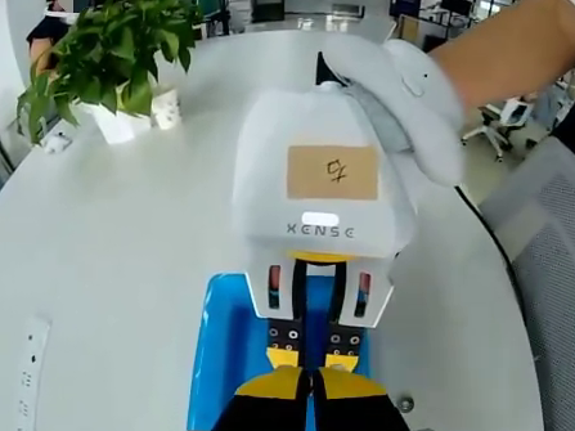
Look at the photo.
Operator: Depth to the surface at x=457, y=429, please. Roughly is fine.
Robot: 145mm
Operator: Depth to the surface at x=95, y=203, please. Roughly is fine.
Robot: 359mm
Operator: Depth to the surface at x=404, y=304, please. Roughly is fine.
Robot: 235mm
